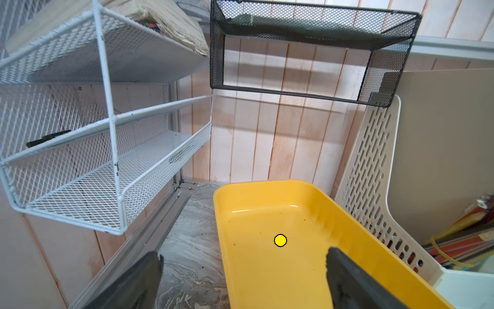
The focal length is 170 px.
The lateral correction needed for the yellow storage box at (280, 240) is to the right.
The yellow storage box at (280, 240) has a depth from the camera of 343 millimeters.
